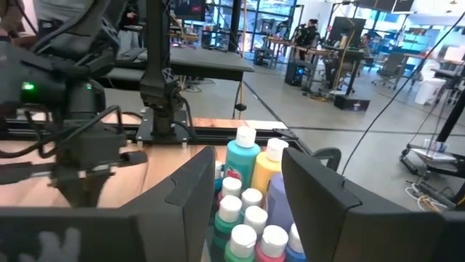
Only counting the approach direction, the bottle caps is forward of the fingertip plane by 127 mm.
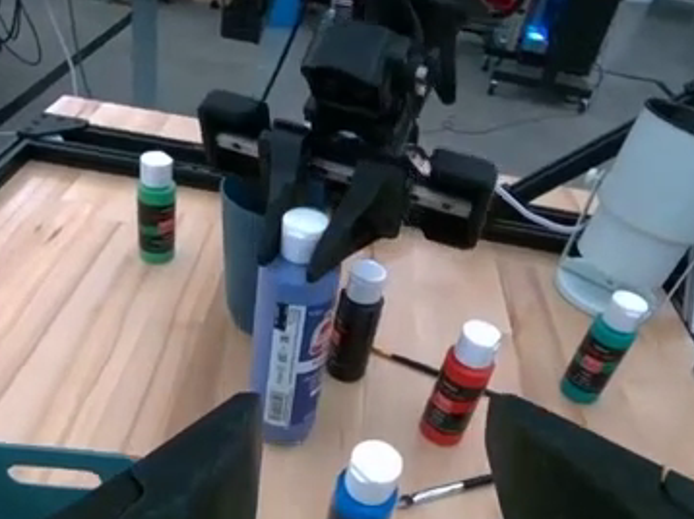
Only counting the approach direction, the dark blue cup at [243, 254] is forward of the fingertip plane by 361 mm.
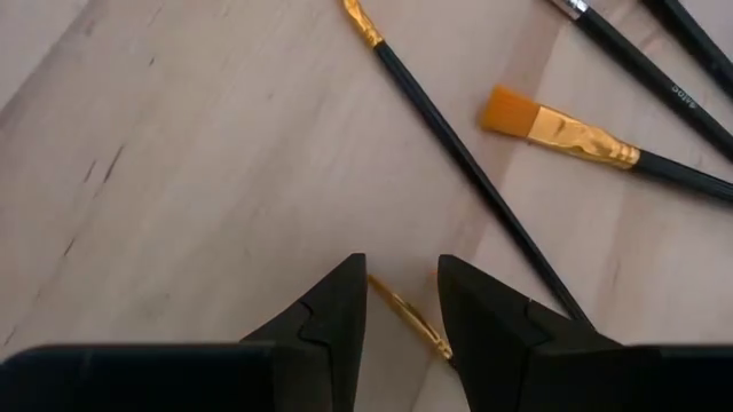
Only counting the approach direction, the flat orange-bristled brush at [560, 126] is forward of the fingertip plane by 32 mm.
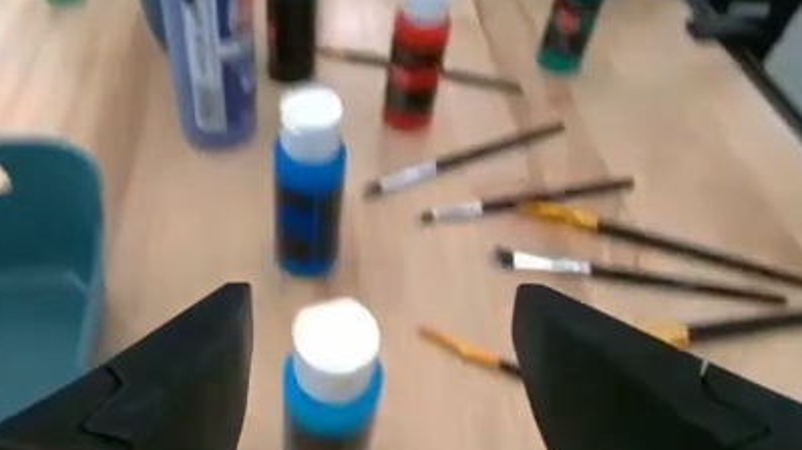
Only counting the approach direction, the blue bottle at [334, 384] is forward of the fingertip plane by 69 mm.
